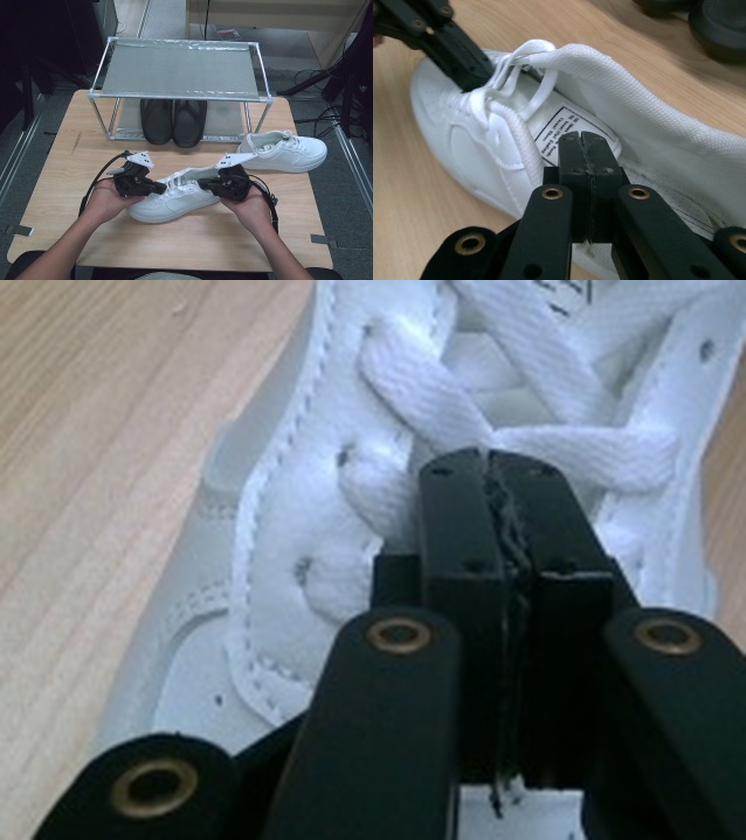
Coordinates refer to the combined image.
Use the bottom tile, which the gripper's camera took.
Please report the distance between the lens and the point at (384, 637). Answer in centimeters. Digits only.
7.3
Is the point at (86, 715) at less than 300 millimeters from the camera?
yep
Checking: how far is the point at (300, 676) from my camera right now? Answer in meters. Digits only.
0.117
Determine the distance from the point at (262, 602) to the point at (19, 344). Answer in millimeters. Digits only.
105
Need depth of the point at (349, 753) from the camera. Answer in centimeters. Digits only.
5.9
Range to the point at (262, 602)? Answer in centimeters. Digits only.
10.9
